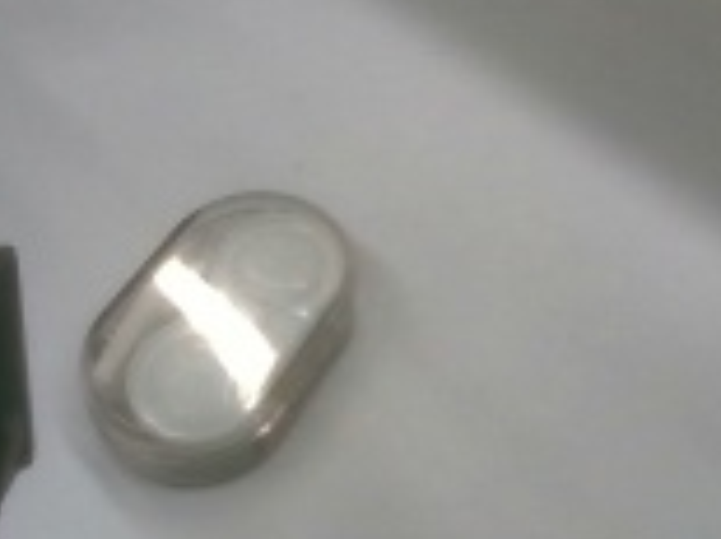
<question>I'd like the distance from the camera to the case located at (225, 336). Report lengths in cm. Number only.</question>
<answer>19.3</answer>
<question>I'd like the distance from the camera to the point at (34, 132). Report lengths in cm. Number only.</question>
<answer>25.3</answer>
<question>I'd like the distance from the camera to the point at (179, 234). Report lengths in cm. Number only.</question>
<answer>20.8</answer>
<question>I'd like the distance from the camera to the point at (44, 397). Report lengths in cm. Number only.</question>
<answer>20.7</answer>
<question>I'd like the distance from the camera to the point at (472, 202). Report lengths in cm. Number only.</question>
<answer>23.7</answer>
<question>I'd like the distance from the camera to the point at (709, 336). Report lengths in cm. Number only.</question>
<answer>21.3</answer>
